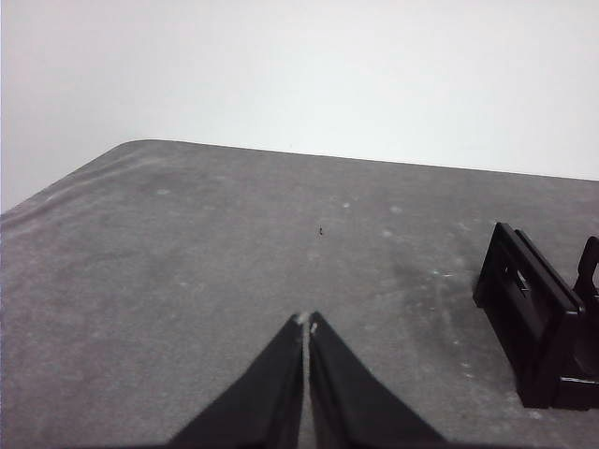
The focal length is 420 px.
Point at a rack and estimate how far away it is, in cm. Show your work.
Pixel: (533, 322)
Endpoints: (535, 246), (535, 407)
Apparent span = 407 - 246 = 161 px
Physical span ≈ 11.1 cm
Depth = focal length · physical span / apparent span = 420 · 11.1 / 161 = 29.0 cm
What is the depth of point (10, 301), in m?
0.346
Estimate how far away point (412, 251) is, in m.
0.461
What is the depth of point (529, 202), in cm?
61.2
